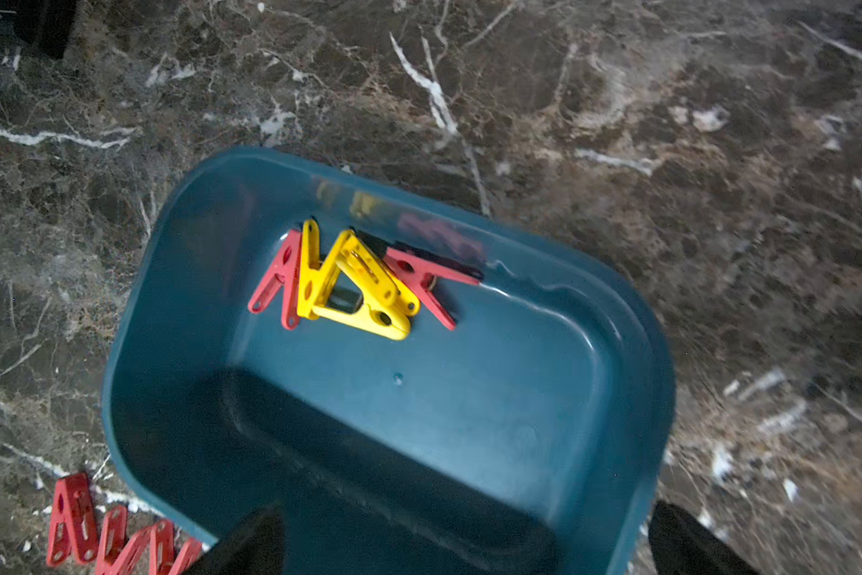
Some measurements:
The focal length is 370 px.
Relative to the gripper, how far over to the left or right is the red peg near (74, 531)? Use a full sentence.
=> To be in line with the red peg near (74, 531), the fingertips should slide 26.3 cm to the left.
Relative to the gripper, how far over to the left or right is the red clothespin near (283, 275)? Use a full sentence.
=> To be in line with the red clothespin near (283, 275), the fingertips should slide 11.2 cm to the left.
In the direction the gripper is pointing, how far off is the red peg near (74, 531)? Use a full sentence.
=> The fingertips would draw even with the red peg near (74, 531) after a forward move of 9.5 cm.
Determine, in the wrist camera frame, whether the TCP must shift up or down to point straight at the red peg near (74, 531). Use a full sentence.
=> Pointing the TCP at the red peg near (74, 531) means moving it in the image down.
